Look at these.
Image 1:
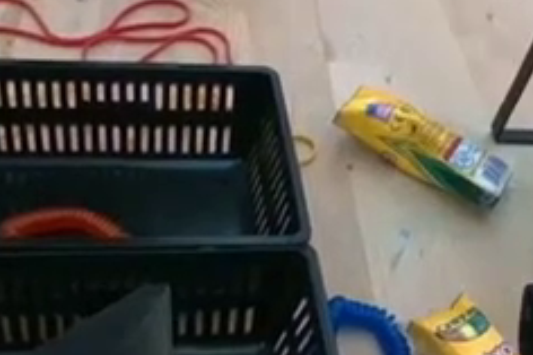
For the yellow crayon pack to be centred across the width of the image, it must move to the left.
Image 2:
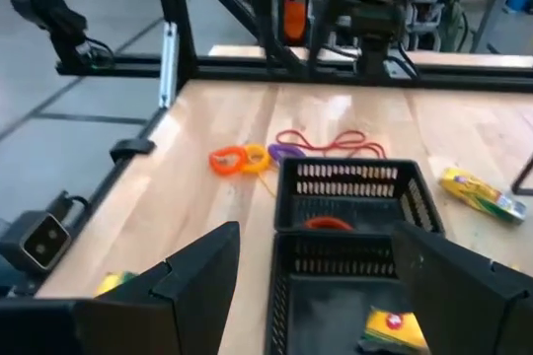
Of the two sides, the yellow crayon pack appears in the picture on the right.
